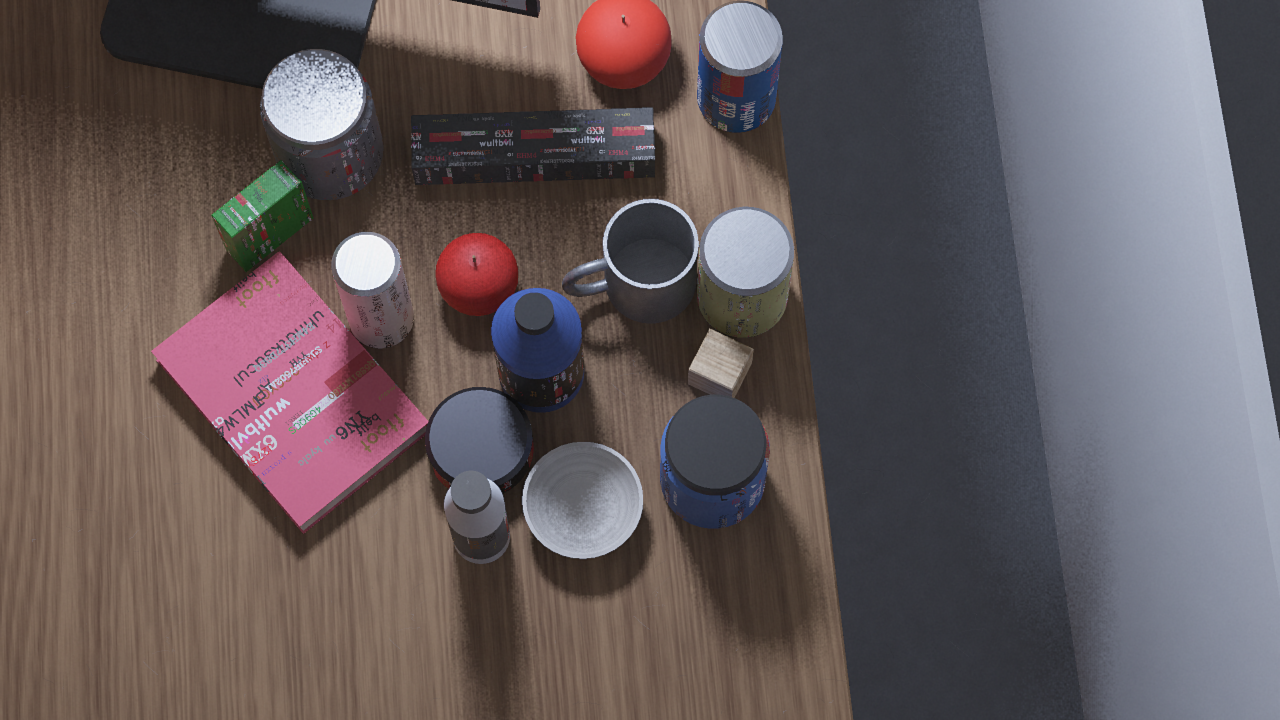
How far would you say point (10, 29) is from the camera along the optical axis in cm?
225.2

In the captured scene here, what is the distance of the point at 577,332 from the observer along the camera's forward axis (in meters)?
2.054

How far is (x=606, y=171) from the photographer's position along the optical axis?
2.192 metres

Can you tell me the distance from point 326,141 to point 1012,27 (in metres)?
0.989

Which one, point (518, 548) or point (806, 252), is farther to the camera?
point (806, 252)

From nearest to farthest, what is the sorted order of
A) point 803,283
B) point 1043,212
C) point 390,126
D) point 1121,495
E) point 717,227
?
point 717,227, point 390,126, point 1121,495, point 1043,212, point 803,283

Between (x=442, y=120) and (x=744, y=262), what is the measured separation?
0.967 ft

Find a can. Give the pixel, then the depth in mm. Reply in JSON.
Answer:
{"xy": [744, 271], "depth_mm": 2066}

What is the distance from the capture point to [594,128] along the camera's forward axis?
2.181 metres

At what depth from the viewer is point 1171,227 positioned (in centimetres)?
217.8

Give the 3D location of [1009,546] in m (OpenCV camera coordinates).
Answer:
(0.392, 0.198, 2.829)

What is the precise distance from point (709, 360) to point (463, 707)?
33.4 cm

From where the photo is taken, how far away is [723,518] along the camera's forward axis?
6.831 ft

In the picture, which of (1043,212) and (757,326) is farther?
(1043,212)

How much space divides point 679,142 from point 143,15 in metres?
0.465

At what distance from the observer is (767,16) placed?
2.120 meters

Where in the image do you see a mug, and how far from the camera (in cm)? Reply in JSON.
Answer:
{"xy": [644, 262], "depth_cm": 218.1}

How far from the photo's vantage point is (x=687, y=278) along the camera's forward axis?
210.7 centimetres

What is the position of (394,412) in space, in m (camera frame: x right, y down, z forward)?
(-0.195, 0.042, 2.121)
